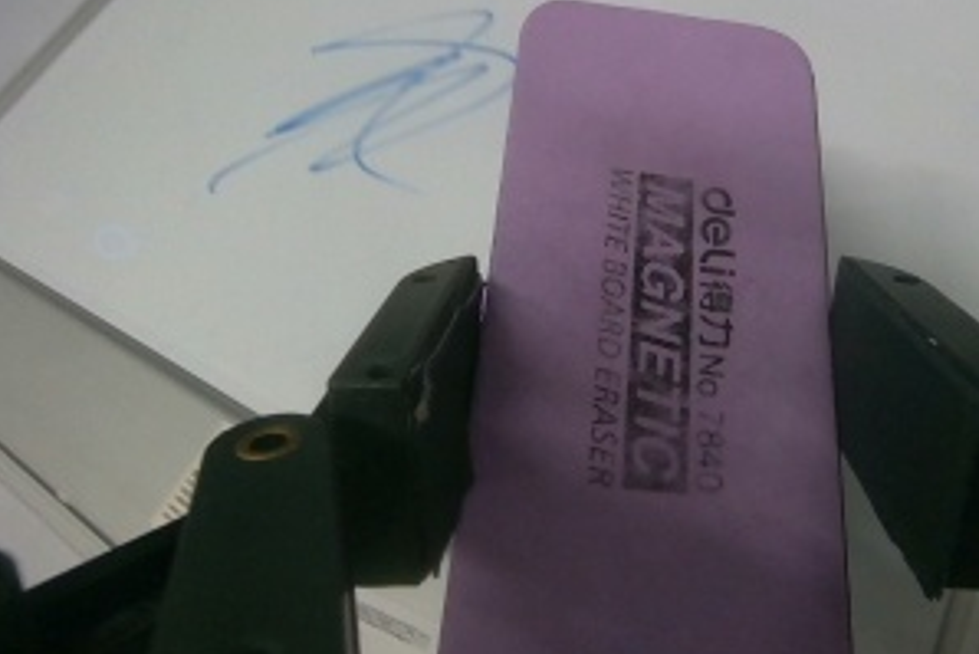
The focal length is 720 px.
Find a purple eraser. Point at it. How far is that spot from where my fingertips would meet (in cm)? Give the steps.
Where the fingertips would meet: at (640, 317), depth ≈ 11.2 cm
Purple eraser: at (648, 547), depth ≈ 8.1 cm
Ahead = object depth − fingertip depth = 8.1 − 11.2 = -3.1 cm
Right of the fingertips ≈ -0.1 cm
Down from the fingertips ≈ 2.4 cm
Total distance = √(ahead² + right² + down²) = √((-3.1)² + (-0.1)² + 2.4²) = 3.9 cm
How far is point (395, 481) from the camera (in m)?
0.07
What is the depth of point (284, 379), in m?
0.20
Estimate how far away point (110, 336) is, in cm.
23.1
